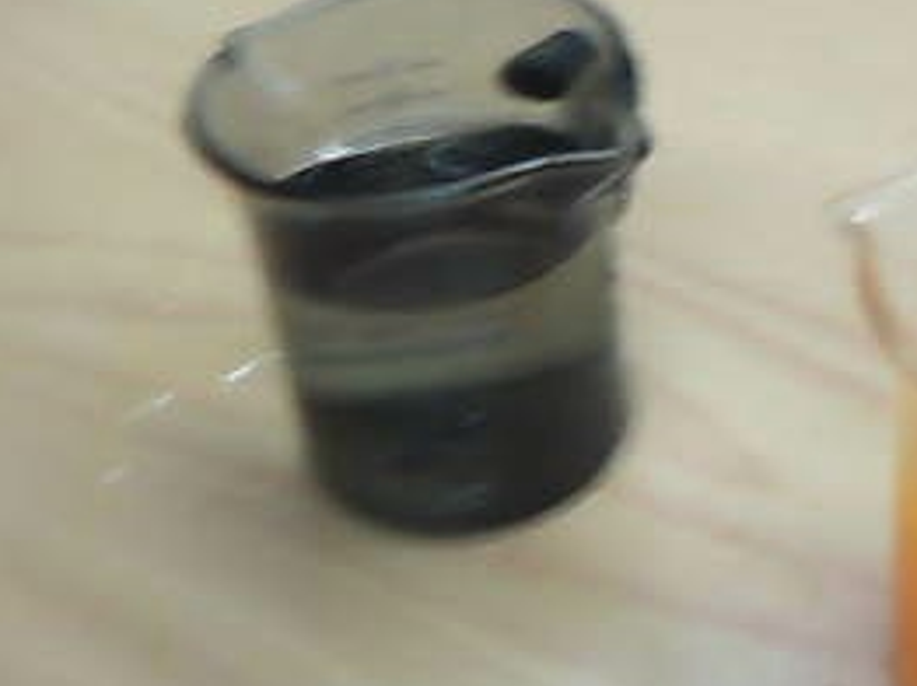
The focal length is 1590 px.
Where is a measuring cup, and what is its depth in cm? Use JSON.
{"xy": [428, 138], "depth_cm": 23.6}
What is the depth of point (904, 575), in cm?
18.9
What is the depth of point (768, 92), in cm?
31.1
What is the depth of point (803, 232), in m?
0.275
